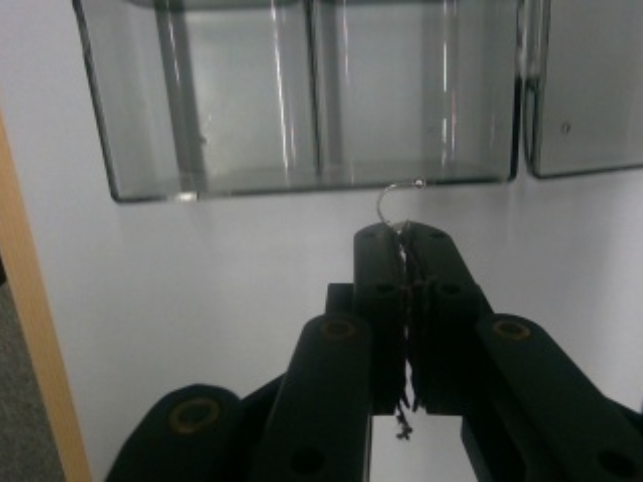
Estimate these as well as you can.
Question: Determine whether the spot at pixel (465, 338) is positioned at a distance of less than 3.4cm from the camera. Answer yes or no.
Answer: No

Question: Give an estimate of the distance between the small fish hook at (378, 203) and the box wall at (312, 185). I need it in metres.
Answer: The segment joining the small fish hook at (378, 203) and the box wall at (312, 185) has a length of 0.03m.

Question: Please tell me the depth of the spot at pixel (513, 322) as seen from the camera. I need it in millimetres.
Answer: The spot at pixel (513, 322) is at a depth of 72mm.

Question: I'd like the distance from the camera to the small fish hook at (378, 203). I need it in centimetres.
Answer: The estimated depth of the small fish hook at (378, 203) from the camera is 18cm.

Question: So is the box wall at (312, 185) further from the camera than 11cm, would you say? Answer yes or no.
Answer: Yes

